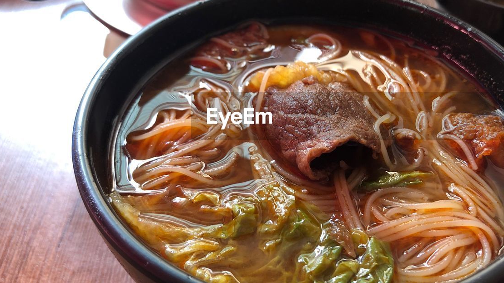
[request] For my lab report, what is the width of the slice of beef at (319, 125), in cm?
[reply] roughly 5 cm
[request] Of the cooked cabbage leaf at (349, 275) and the white plate at (145, 11), which sits deeper in the scene?
[reply] the white plate
